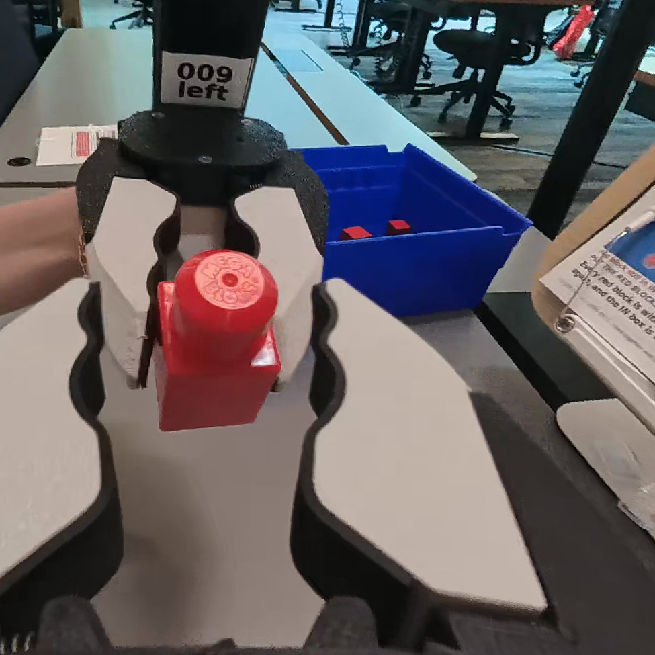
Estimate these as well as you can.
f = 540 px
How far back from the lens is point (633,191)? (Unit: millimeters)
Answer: 429
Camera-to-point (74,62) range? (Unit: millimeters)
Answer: 1206
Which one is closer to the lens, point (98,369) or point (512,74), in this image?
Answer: point (98,369)
